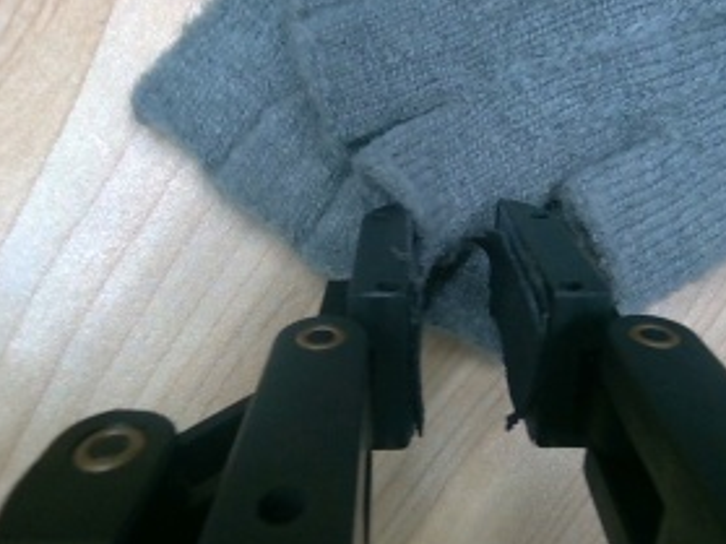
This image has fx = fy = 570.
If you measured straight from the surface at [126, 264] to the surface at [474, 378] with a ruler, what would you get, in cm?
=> About 7 centimetres apart.
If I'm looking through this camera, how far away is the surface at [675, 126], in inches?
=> It's 4 inches away.
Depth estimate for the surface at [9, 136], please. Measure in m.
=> It's about 0.12 metres away.
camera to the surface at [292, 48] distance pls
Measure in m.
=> About 0.10 metres from the camera.
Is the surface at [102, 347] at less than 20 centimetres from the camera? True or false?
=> True.
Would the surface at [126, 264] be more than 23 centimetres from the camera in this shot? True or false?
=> False.
